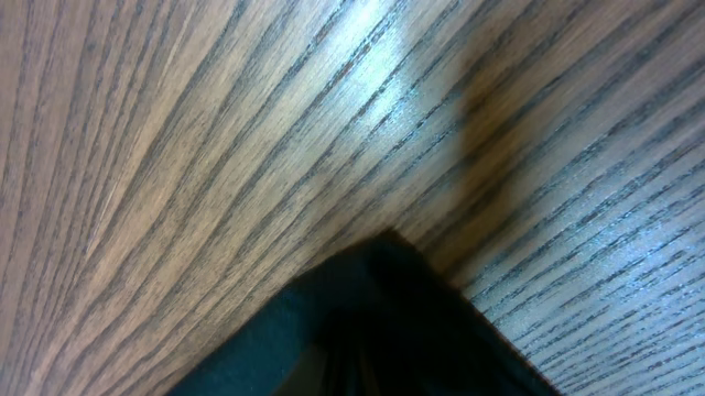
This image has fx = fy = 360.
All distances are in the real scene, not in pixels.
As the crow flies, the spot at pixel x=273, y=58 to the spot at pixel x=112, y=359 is 0.134 m.
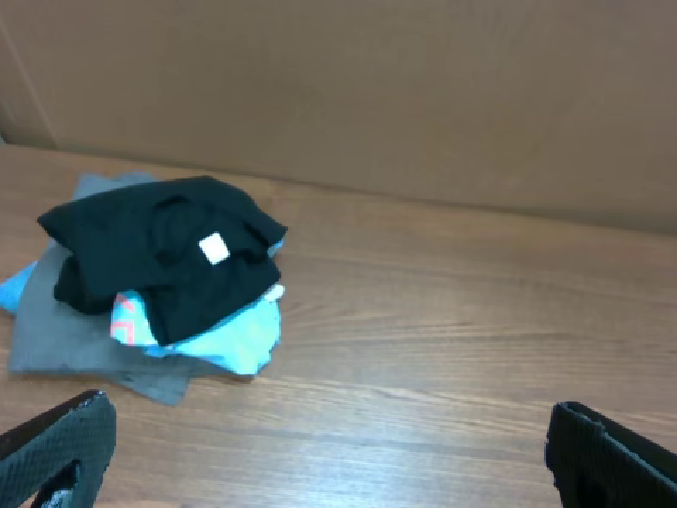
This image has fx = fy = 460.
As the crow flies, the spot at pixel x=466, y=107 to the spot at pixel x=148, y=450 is 0.631 m.
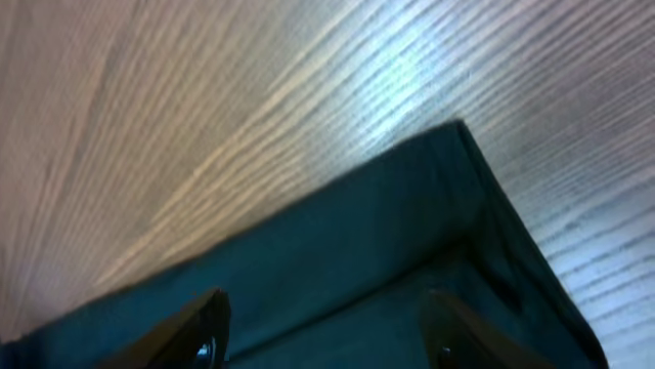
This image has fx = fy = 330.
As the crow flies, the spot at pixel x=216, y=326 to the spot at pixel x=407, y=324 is 0.184 m.
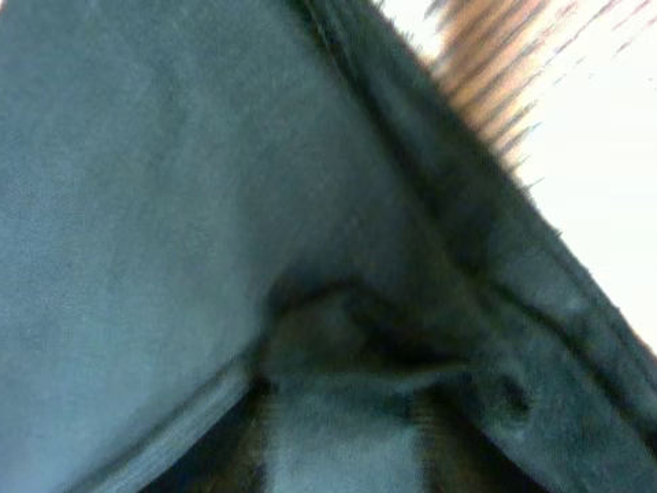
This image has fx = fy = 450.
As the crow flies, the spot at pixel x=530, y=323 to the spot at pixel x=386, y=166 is 0.045 m.
